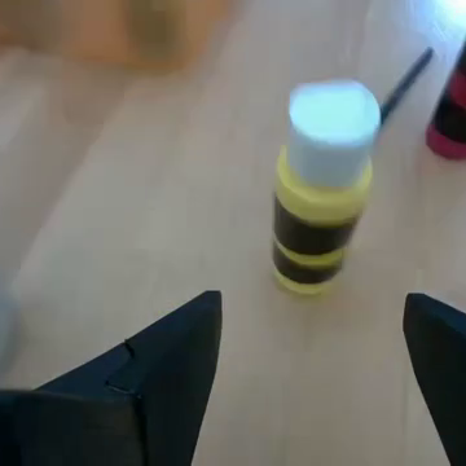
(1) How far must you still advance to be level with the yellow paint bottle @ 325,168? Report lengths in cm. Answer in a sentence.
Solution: Measured along the approach axis, the fingertips are short of the yellow paint bottle @ 325,168 by 2.8 centimeters.
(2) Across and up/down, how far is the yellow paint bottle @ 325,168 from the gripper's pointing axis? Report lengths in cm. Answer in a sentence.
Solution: The sideways and vertical offset from the gripper's axis to the yellow paint bottle @ 325,168 is 0.5 centimeters right and 3.2 centimeters up.
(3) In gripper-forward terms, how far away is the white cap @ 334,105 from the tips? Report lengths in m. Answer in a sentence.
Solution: The along-axis distance from the fingertips to the white cap @ 334,105 works out to 0.032 meters.
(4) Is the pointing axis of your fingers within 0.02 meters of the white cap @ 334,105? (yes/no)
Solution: no
